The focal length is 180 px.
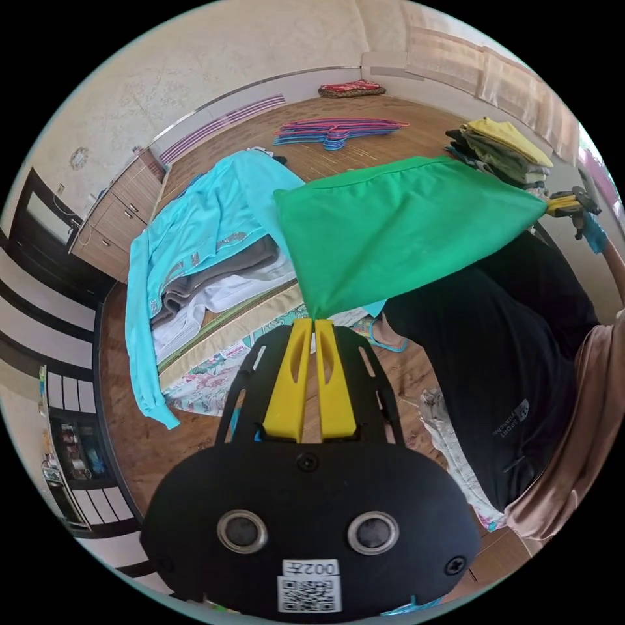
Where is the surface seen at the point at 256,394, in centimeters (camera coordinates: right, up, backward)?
(-2.6, -3.2, -7.2)

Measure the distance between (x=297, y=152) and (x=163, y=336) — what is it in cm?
68.3

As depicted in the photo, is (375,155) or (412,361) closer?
(375,155)

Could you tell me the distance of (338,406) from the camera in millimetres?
69

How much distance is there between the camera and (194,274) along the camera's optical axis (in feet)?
1.032

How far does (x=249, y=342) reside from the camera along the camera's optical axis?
12.11 inches

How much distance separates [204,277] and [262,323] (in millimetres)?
150

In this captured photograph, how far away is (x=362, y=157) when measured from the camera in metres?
0.404

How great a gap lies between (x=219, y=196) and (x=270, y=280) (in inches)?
13.46

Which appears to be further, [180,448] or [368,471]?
[180,448]

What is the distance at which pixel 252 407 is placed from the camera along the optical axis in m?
0.067

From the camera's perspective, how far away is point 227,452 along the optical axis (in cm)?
4.6

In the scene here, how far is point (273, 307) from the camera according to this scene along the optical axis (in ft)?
0.976

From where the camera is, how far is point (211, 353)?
298 mm

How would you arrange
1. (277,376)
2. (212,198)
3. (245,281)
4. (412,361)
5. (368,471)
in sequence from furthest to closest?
(412,361), (212,198), (245,281), (277,376), (368,471)

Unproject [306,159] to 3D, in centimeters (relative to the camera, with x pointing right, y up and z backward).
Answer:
(-2.9, 48.7, -44.3)

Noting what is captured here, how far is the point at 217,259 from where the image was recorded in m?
0.318

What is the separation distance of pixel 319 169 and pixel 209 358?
0.531 meters

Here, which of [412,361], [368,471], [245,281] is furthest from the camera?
[412,361]

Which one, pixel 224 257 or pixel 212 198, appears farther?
pixel 212 198

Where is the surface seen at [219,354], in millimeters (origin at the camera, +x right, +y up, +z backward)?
(-174, -65, -302)

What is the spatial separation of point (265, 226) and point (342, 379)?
0.322 meters

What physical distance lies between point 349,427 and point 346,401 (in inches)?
0.45
